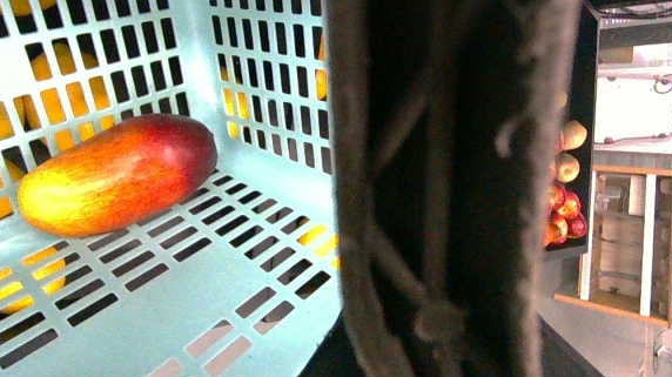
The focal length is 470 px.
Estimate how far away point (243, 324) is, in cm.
23.9
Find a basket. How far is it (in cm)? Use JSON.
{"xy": [127, 6], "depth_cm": 28.9}
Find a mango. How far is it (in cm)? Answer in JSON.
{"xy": [140, 167], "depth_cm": 27.5}
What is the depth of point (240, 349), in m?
0.230
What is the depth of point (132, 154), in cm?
27.6
